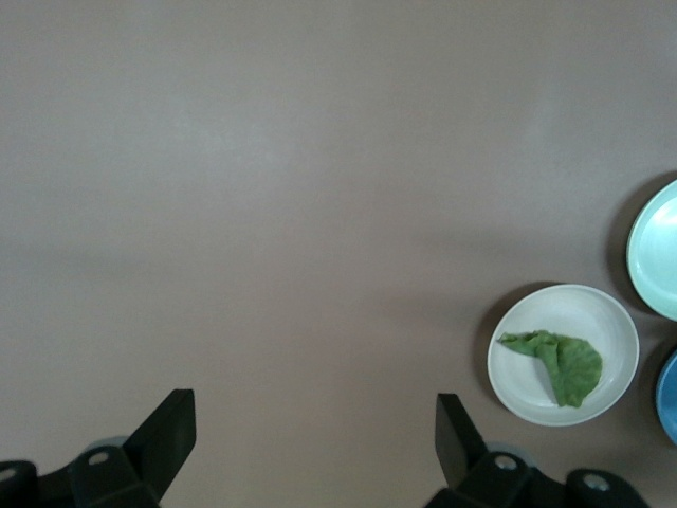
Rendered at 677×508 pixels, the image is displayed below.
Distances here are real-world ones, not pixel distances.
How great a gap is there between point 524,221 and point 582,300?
0.129 meters

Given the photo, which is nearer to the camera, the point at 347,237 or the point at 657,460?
the point at 347,237

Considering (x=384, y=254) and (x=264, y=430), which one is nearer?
(x=384, y=254)

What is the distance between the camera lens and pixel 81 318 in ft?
1.901

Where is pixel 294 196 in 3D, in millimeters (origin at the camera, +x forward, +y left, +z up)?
(541, 62, 82)

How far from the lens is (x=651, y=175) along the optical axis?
0.520 meters

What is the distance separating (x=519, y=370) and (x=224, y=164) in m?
0.486

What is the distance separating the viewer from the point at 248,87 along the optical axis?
20.48 inches

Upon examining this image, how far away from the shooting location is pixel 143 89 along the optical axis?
525 mm

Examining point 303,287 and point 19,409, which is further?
point 19,409

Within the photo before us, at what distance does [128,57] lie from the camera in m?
0.519

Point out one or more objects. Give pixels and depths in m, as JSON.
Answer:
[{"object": "beige-pink plate", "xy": [571, 313], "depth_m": 0.545}, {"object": "lettuce", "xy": [561, 360], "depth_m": 0.541}]

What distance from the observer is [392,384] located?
580 millimetres

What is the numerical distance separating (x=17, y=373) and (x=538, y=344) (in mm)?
742

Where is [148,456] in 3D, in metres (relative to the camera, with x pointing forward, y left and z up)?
(0.116, 0.055, -0.057)

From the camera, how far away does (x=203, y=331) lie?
577 mm

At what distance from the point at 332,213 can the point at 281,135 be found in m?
0.119

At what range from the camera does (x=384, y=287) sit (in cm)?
55.7
